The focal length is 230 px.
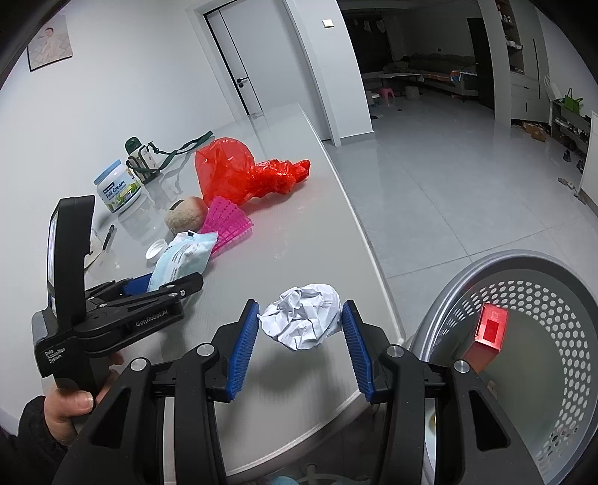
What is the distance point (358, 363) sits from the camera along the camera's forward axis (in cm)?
8.3

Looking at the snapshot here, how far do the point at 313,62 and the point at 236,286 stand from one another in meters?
2.206

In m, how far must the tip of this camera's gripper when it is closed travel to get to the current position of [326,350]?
0.038

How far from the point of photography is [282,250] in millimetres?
225

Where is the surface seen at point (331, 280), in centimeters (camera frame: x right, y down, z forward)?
(2.5, 2.1, 18.4)

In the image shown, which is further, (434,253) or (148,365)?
(434,253)

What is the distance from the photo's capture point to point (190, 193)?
0.429 meters

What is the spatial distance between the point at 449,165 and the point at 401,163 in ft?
1.352

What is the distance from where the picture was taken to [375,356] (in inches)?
2.99

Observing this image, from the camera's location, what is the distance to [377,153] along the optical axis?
71.42 inches

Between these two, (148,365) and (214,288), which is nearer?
(148,365)

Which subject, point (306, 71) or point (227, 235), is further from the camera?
point (306, 71)

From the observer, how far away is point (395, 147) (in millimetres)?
1820

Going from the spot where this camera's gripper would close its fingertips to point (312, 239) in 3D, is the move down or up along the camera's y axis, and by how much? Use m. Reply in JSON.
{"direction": "up", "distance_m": 0.051}

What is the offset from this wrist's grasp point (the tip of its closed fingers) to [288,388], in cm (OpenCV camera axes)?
(-0.9, 5.3, 0.5)

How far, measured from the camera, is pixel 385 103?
296.6 centimetres

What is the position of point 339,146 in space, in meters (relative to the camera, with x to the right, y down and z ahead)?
(0.402, -1.096, 2.112)

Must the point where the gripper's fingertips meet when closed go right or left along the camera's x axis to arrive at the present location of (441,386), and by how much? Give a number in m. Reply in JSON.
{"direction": "right", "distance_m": 0.050}

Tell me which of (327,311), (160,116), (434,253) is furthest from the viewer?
(160,116)

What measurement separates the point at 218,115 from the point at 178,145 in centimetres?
51.5

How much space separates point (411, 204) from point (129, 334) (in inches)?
57.36

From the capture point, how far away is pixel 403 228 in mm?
1170

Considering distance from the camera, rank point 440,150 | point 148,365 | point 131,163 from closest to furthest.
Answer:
point 148,365 → point 131,163 → point 440,150

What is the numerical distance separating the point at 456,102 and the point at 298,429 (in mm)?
4492

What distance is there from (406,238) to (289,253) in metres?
1.072

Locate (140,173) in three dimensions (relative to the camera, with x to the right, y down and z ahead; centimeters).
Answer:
(-61.0, -31.1, 68.2)

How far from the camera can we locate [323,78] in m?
1.648
